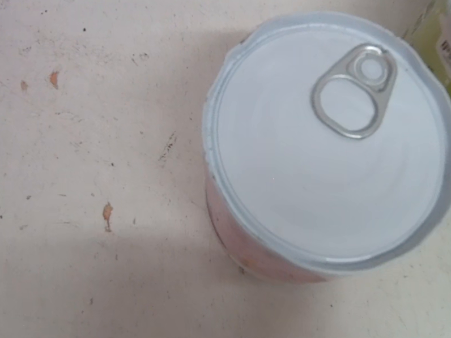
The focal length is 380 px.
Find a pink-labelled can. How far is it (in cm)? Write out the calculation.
Position in the image: (328, 147)
Endpoints: (323, 12), (341, 275)
Apparent size = √((341 - 323)² + (275 - 12)²) = 264 px
Actual size ≈ 7.5 cm
Depth = focal length · actual size / apparent size = 380 · 7.5 / 264 = 10.8 cm
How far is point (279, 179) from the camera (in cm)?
10.3
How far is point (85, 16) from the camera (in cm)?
17.9
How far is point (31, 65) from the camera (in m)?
0.169
